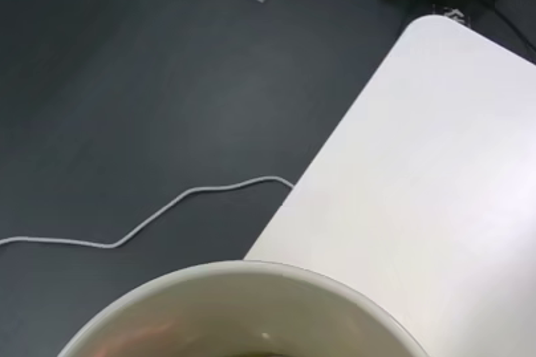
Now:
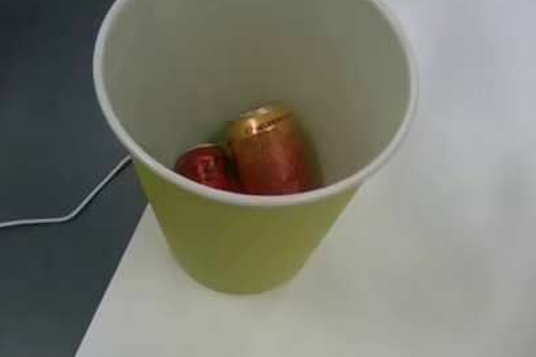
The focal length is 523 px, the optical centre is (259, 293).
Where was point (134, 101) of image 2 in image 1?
out of view
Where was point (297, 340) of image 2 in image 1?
out of view
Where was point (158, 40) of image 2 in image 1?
[144, 336]
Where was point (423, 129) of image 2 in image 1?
out of view
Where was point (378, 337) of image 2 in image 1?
out of view
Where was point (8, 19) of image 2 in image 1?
[101, 10]
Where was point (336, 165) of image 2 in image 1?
out of view
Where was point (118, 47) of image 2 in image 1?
out of view
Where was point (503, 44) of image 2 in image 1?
out of view
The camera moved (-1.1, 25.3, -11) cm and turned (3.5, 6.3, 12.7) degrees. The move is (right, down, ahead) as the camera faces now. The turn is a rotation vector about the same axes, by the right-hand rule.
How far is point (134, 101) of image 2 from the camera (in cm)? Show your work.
Same point in image 1: out of view, so can't triangulate
Depth: about 39.9 cm
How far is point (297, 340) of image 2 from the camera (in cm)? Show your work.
Same point in image 1: out of view, so can't triangulate
Depth: about 51.4 cm
